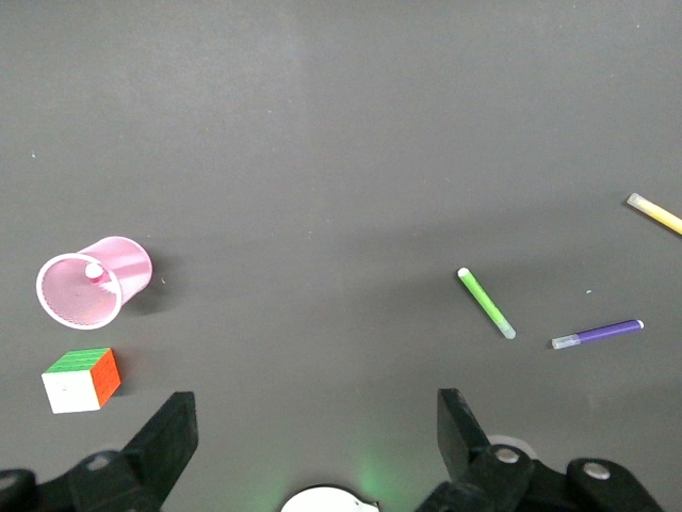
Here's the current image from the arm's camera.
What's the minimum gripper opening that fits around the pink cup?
0.085 m
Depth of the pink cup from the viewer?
0.499 m
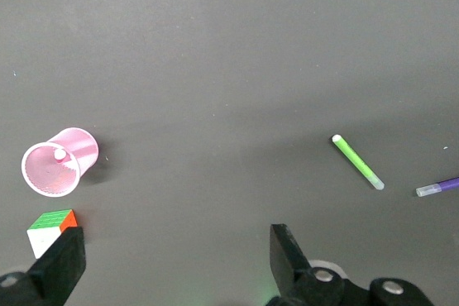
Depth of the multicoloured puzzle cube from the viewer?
0.557 m
